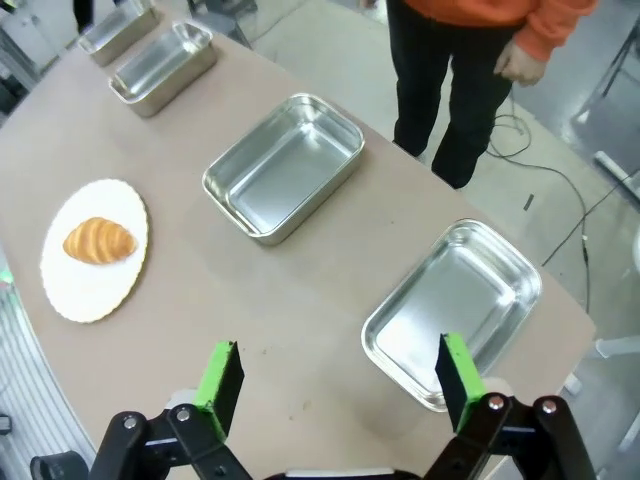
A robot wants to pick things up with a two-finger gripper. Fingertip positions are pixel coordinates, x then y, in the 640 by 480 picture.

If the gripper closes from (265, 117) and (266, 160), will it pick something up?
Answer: Yes

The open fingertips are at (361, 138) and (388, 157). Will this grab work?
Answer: No

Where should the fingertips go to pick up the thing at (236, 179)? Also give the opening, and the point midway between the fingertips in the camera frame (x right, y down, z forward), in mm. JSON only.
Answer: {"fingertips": [[313, 184], [340, 206]], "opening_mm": 44, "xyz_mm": [7, -62, 425]}

